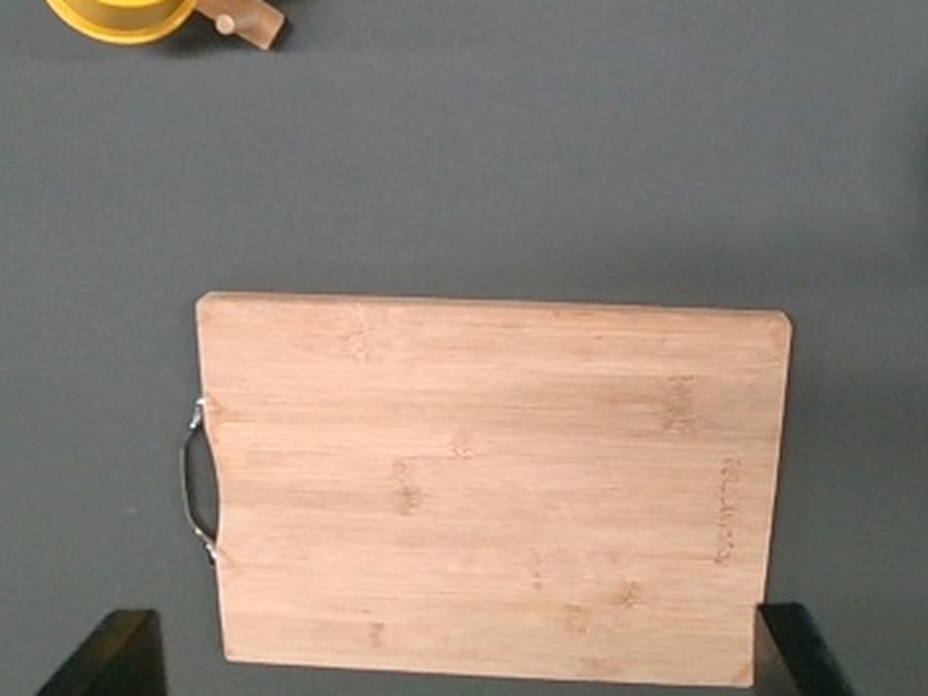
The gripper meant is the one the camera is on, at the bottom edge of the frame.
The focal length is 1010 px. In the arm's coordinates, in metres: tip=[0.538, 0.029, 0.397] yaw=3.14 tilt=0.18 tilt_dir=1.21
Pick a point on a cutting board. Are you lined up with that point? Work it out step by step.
Cutting board: at (509, 488)
Spot straight below the gripper: (552, 215)
Gap right in the image ≈ -0.028 m
Gap up in the image ≈ -0.158 m
Image right, in the arm's axes = (cos(yaw), sin(yaw)) = (cos(3.14), sin(3.14)) = (-1.000, 0.002)
Image up, in the arm's axes = (-sin(yaw), cos(yaw)) = (-0.002, -1.000)
Move = gap right * image right + gap up * image up = -0.028 * (-1.000, 0.002) + (-0.158) * (-0.002, -1.000) = (0.028, 0.158) m
Goal = tip + move = (0.538, 0.029) + (0.028, 0.158) = (0.566, 0.187) m
Distance to move = sqrt(0.028^2 + 0.158^2) = 0.160 m
Lined up (within 0.02 m)? 0.160 >= 0.02, so no
